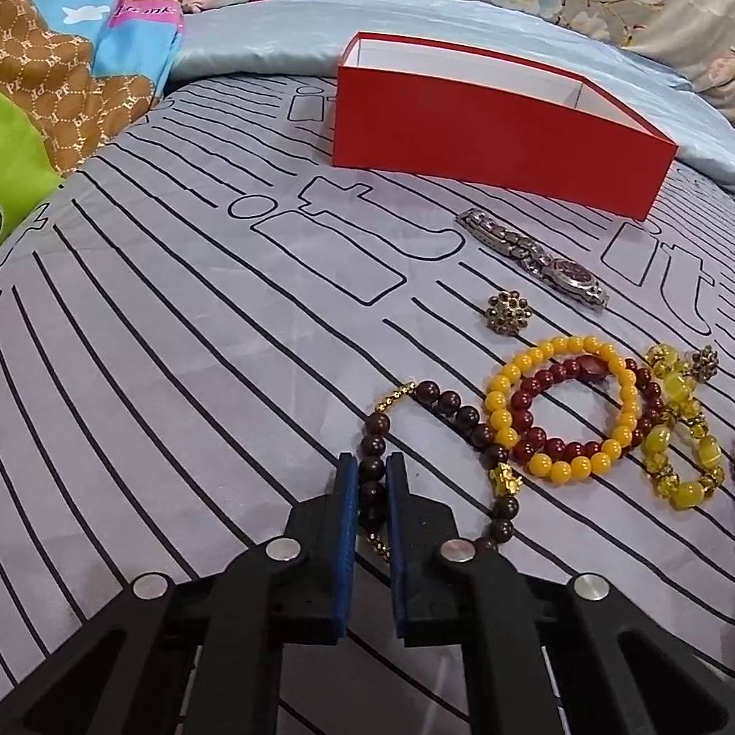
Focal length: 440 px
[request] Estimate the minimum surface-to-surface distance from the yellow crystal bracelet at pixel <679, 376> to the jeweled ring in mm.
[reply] 58
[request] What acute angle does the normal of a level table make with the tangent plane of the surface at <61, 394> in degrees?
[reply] 90
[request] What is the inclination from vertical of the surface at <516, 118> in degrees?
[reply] 1
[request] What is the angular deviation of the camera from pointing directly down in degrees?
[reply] 38
